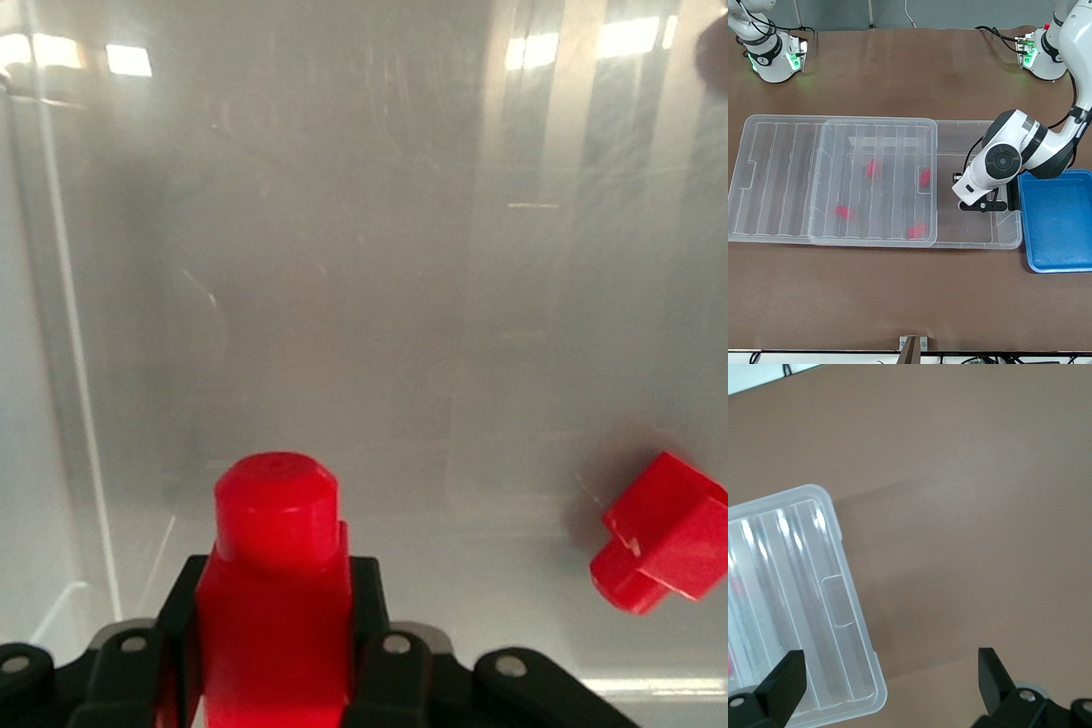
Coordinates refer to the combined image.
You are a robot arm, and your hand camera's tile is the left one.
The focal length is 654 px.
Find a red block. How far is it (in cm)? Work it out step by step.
Pixel: (274, 609)
Edges: (197, 598), (350, 598)
Apparent size = 350 - 197 = 153 px
Real size ≈ 3.2 cm
Distance from the camera = focal length * real size / apparent size = 654 * 3.2 / 153 = 13.7 cm
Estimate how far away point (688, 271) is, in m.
0.223
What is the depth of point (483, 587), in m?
0.275
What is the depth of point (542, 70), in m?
0.199
